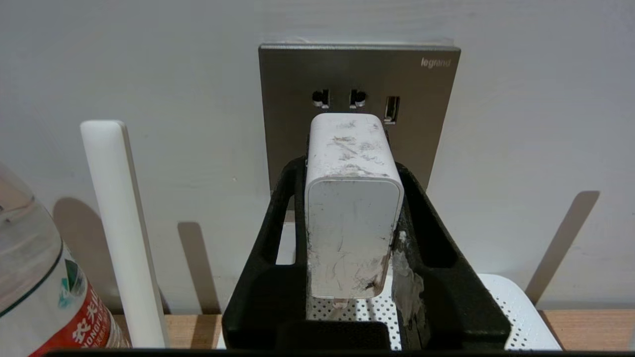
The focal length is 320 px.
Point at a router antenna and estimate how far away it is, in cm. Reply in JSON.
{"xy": [119, 223], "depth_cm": 11.6}
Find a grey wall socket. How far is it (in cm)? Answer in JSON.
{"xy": [297, 99], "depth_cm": 14.2}
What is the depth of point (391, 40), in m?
0.138
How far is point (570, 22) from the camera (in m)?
0.137
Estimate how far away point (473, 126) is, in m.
0.162
